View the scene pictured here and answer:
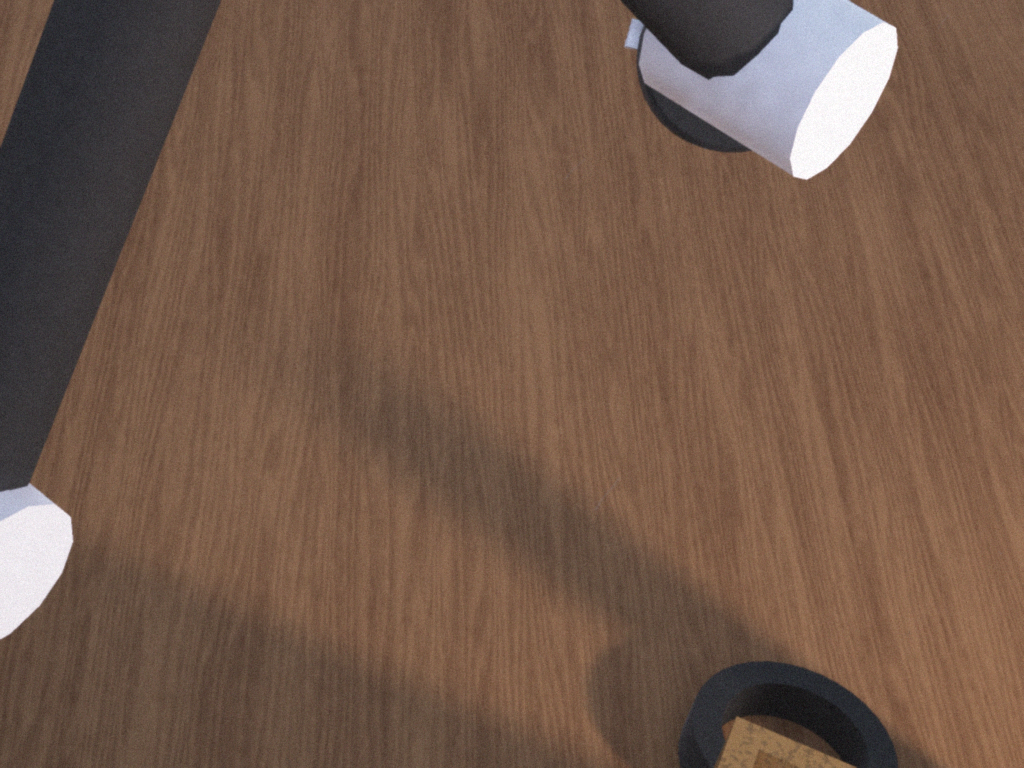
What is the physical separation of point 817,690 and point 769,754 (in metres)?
0.186

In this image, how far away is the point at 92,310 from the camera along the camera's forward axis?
2.571ft

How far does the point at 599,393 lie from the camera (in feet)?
4.319

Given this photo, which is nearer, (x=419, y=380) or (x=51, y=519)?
(x=51, y=519)

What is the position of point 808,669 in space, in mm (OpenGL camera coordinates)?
(152, -147, -1138)

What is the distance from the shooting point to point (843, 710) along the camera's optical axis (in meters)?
1.121

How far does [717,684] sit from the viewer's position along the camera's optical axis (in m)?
1.113

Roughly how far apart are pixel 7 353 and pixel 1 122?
64.4cm

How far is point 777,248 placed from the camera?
148.9 cm

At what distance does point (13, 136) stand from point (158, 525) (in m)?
0.416

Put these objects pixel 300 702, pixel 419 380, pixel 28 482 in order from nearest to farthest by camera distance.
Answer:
pixel 28 482
pixel 300 702
pixel 419 380

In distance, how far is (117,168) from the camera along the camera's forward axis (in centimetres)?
74.9

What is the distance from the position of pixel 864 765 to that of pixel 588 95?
2.090 feet

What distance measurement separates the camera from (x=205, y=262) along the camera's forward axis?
1.321 m

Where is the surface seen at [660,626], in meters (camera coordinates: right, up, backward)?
(0.079, -0.128, -1.172)

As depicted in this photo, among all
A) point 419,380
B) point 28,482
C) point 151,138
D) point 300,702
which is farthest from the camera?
point 419,380

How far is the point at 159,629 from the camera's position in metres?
1.082

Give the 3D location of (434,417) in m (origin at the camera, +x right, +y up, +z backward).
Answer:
(-0.044, -0.019, -1.261)

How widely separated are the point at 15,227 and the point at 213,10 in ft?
0.330

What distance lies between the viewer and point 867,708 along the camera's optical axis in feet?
3.695

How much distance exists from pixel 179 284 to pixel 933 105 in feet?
2.219

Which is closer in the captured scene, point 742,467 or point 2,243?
point 2,243
